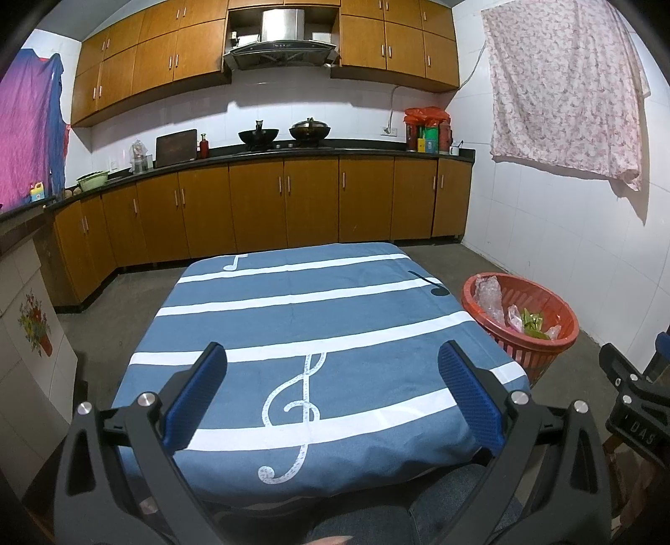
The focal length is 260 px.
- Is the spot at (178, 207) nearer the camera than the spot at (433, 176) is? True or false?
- true
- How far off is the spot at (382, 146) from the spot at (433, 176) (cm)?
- They're about 63 centimetres apart.
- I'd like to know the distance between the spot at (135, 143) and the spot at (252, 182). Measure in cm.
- I'd say 122 centimetres.
